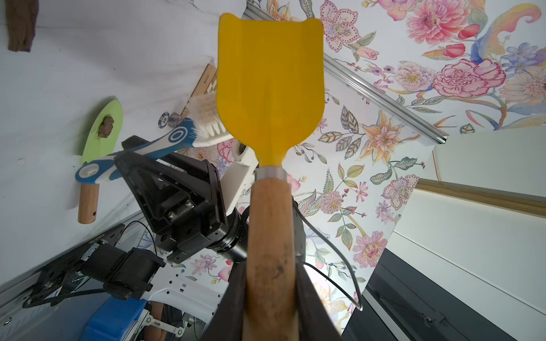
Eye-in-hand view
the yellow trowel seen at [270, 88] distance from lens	0.108 m.
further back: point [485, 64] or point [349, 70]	Point [349, 70].
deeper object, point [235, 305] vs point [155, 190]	Point [155, 190].
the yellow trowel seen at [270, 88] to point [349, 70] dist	0.784 m.
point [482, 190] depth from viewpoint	1.538 m.
